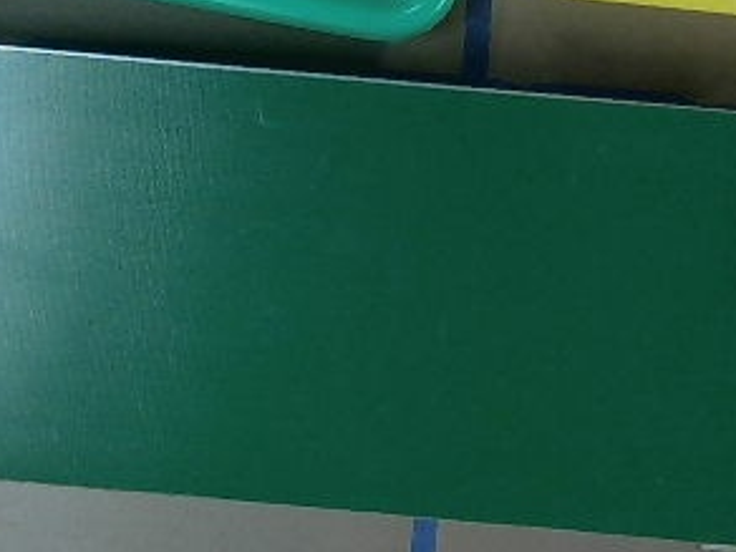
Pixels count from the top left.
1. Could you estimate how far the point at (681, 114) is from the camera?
About 15.3 inches
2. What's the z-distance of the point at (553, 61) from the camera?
About 17.8 inches
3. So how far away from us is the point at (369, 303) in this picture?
About 15.8 inches
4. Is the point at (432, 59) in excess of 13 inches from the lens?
Yep
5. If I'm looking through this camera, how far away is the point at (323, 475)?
About 16.1 inches
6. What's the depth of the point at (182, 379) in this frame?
About 16.0 inches
